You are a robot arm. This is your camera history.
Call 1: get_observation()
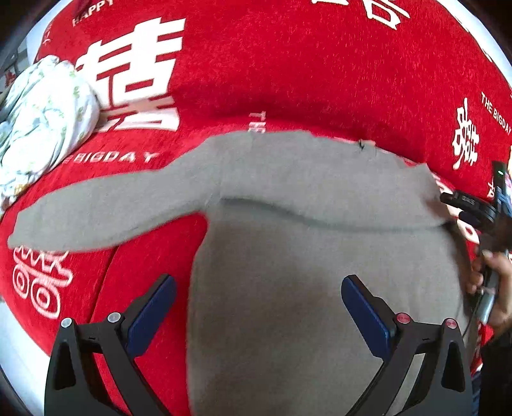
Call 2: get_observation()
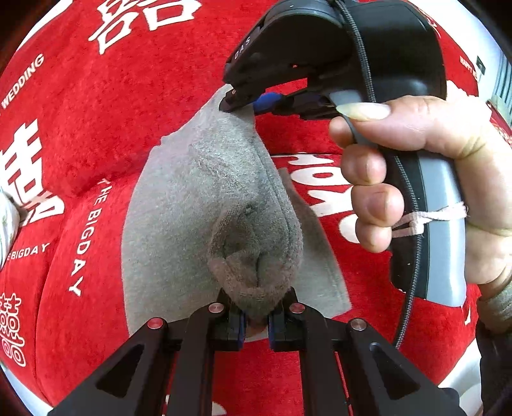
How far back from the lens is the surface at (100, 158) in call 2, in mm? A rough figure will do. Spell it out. two hundred seventy-one millimetres
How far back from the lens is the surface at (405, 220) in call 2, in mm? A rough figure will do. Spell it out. sixty-four millimetres
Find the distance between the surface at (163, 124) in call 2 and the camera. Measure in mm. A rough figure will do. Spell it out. two hundred seventy-three millimetres
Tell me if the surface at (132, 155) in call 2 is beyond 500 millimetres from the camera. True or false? false
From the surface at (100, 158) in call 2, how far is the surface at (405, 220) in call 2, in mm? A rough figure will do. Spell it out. four hundred twenty-six millimetres
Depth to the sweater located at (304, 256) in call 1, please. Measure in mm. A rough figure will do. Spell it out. one hundred seventy-seven millimetres
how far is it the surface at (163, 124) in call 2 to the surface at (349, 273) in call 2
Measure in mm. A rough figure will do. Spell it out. three hundred forty-nine millimetres
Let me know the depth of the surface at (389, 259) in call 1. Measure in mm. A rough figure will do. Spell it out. one hundred eighty millimetres
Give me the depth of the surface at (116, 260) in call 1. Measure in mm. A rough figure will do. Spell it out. one hundred seventy-eight millimetres
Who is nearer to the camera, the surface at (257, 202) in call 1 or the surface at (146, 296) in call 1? the surface at (146, 296) in call 1
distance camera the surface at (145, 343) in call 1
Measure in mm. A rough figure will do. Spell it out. sixty-three millimetres
